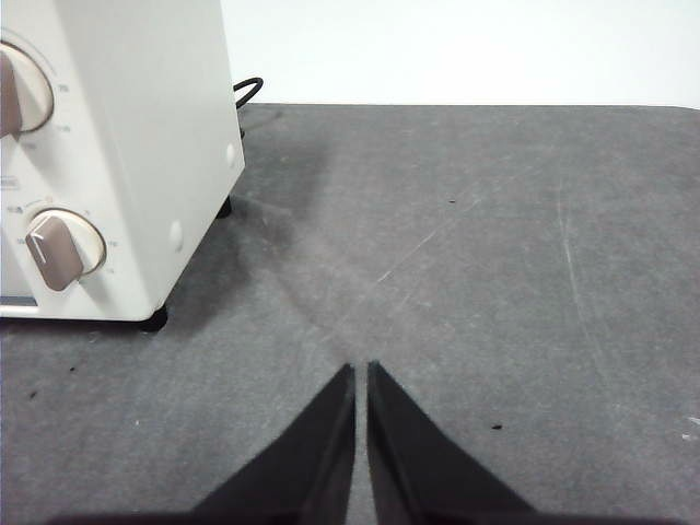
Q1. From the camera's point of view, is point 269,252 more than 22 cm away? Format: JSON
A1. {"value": true}

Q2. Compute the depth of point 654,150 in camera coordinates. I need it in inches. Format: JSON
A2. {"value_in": 21.0}

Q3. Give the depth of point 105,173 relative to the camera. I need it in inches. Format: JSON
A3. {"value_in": 8.7}

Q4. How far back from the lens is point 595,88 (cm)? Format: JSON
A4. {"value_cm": 63.7}

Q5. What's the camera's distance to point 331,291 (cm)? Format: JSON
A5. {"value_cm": 33.2}

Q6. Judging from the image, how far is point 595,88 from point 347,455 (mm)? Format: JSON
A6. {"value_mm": 671}

